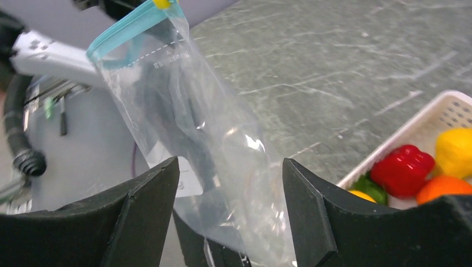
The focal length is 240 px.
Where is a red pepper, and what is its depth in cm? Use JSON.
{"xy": [400, 172], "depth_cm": 34.5}
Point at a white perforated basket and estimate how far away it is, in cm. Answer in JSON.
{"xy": [446, 114], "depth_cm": 39.1}
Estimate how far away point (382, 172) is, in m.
0.372
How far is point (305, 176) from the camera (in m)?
0.106
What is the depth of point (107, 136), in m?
0.648
